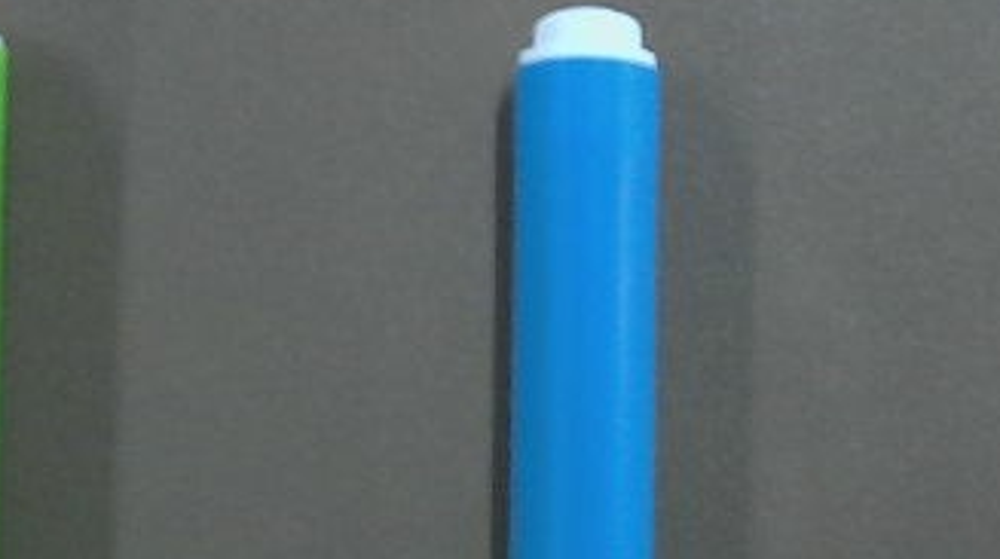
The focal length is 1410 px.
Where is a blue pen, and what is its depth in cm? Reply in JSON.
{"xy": [588, 84], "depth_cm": 14.9}
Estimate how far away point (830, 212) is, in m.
0.162
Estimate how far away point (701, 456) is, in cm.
16.1
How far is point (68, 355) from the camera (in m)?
0.160
